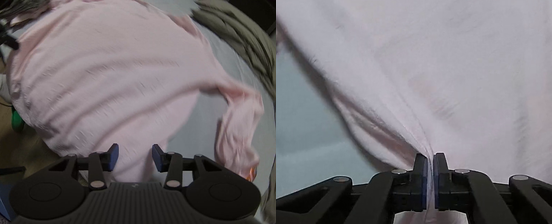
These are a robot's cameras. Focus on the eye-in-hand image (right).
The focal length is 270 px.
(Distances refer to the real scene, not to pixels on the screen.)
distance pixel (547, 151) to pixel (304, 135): 0.220 m
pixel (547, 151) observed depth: 0.226 m
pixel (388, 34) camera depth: 0.255 m
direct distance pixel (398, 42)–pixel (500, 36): 0.113 m
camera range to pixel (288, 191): 0.196 m
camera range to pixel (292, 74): 0.245 m
